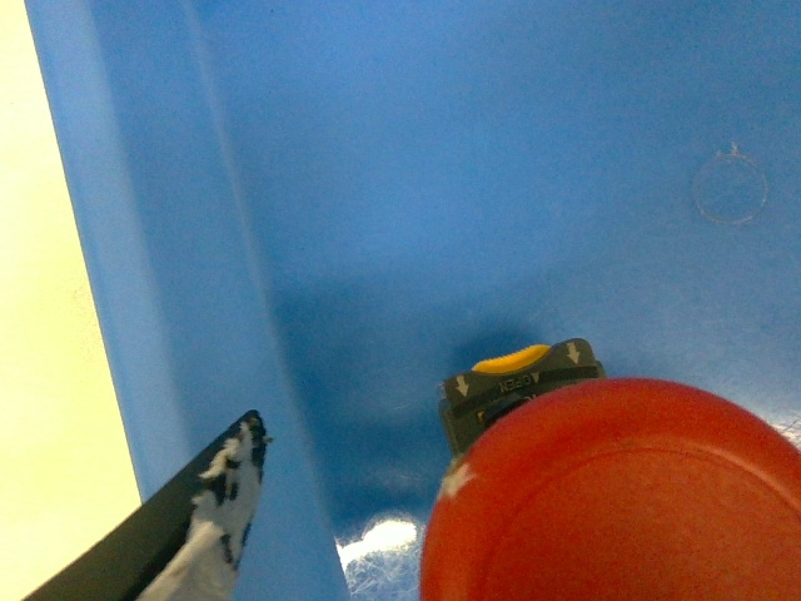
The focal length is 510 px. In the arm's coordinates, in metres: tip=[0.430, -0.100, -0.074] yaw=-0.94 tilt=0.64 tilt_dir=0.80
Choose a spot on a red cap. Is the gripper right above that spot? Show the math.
Red cap: at (613, 495)
Going straight down, the gripper lands at: (457, 427)
Offset right in the picture ~ 0.020 m
Offset up in the picture ~ -0.003 m
Picture right, in the arm's axes = (cos(yaw), sin(yaw)) = (cos(-0.94), sin(-0.94)) = (0.590, -0.808)
Picture up, in the arm's axes = (-sin(yaw), cos(yaw)) = (0.808, 0.590)
Move = offset right * picture right + offset up * picture up = 0.020 * (0.590, -0.808) + (-0.003) * (0.808, 0.590) = (0.009, -0.018) m
New position = tip + move = (0.430, -0.100) + (0.009, -0.018) = (0.439, -0.118) m
Distance to move = sqrt(0.009**2 + (-0.018)**2) = 0.02012 m
Lined up (within 0.02 m)? 0.02012 >= 0.02, so no
